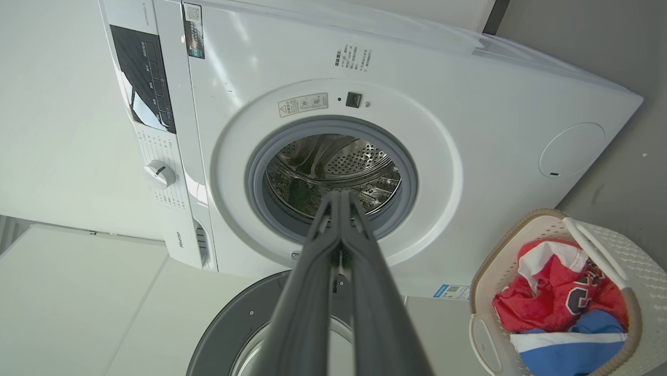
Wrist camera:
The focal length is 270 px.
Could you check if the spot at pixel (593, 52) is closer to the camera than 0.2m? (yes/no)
no
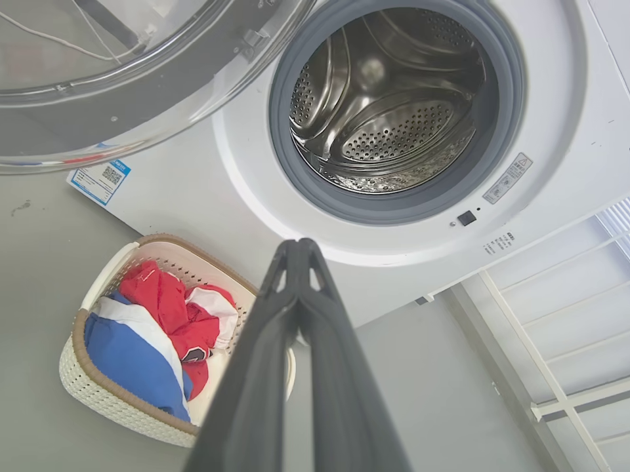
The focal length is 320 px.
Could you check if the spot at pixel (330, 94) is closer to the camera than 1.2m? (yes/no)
yes
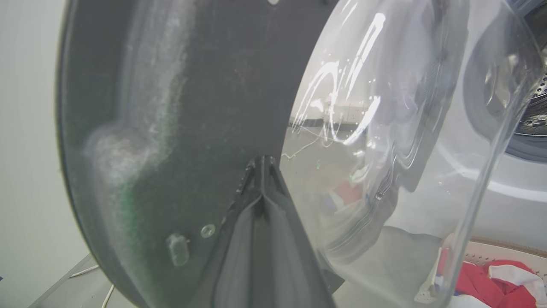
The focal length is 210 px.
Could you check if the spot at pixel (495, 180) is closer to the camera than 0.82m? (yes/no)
yes
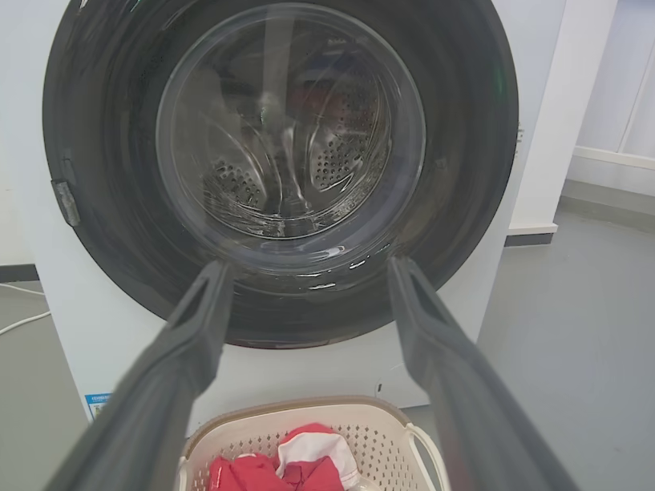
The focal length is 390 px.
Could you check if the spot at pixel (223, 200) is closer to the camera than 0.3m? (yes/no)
no
